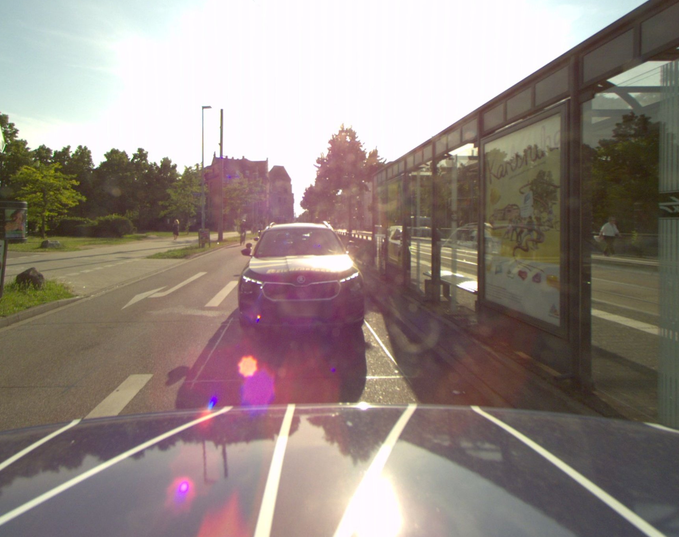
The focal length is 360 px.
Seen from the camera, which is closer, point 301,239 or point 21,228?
point 301,239

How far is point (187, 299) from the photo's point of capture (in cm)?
784

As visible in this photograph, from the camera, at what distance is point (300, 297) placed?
439 centimetres

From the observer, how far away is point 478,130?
410cm

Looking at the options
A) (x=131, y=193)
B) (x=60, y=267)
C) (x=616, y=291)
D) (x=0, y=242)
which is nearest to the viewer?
(x=616, y=291)

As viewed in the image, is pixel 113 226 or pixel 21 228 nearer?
pixel 21 228

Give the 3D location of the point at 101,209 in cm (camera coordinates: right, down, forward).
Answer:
(-3253, -789, 4429)

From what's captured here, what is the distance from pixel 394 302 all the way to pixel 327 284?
2.68 metres

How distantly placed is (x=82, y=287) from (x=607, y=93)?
10603 mm

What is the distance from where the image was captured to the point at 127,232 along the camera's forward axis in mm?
31990

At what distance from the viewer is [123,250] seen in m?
17.7

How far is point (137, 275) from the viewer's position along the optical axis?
1099cm

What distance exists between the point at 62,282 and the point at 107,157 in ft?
156

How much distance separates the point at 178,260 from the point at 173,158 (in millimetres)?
49706

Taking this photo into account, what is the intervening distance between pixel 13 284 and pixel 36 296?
2.58 feet

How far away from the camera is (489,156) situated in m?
3.89

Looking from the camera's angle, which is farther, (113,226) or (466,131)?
(113,226)

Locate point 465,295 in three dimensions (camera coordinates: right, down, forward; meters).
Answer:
(1.72, 0.34, 5.41)

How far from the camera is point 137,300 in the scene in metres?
7.68

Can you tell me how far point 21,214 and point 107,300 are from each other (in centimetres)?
1843

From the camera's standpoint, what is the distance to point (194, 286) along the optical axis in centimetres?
934

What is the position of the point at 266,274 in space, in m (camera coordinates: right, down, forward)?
(-1.06, 0.07, 4.97)

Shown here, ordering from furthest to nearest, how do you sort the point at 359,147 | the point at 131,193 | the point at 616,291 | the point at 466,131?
the point at 131,193, the point at 359,147, the point at 616,291, the point at 466,131
